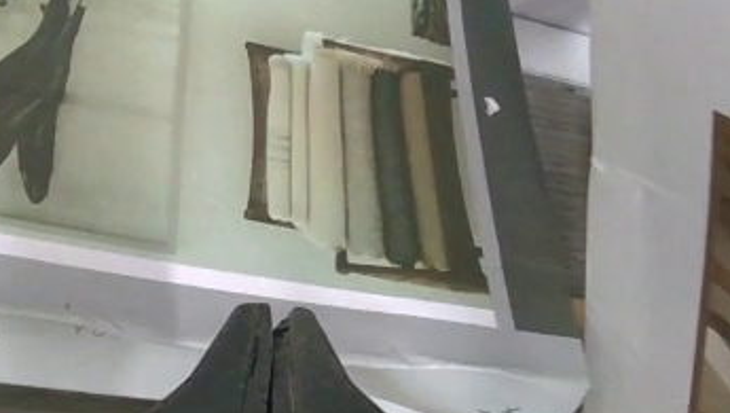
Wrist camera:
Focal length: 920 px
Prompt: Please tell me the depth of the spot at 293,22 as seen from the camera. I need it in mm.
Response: 258 mm.

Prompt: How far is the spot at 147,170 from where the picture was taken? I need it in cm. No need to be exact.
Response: I'd estimate 22 cm.

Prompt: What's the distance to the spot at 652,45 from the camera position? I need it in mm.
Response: The depth is 187 mm.

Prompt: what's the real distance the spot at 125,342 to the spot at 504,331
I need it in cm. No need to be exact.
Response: About 9 cm.

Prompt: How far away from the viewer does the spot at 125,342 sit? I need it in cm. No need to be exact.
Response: It's 20 cm away.

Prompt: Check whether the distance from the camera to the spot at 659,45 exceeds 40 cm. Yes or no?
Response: No.

